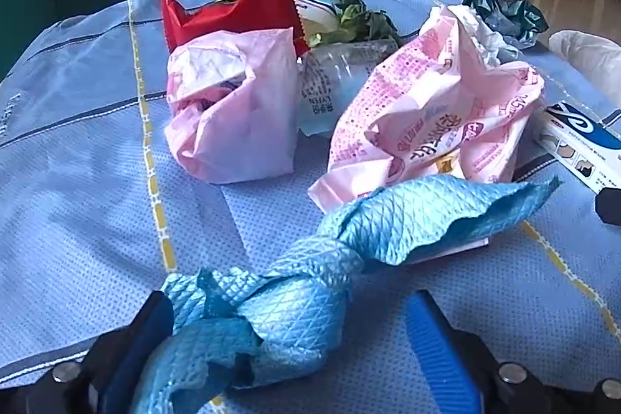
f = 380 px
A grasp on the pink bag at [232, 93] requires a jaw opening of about 56 millimetres.
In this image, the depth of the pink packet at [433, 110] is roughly 147 millimetres.
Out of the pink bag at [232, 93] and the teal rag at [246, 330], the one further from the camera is the pink bag.
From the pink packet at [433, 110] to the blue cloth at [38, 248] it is 195 millimetres.
